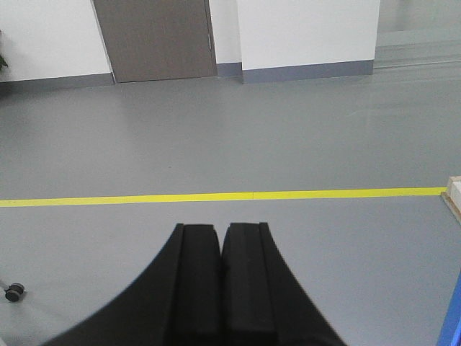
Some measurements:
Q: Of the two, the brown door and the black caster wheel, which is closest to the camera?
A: black caster wheel
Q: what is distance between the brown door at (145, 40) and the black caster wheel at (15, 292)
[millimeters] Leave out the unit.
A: 2240
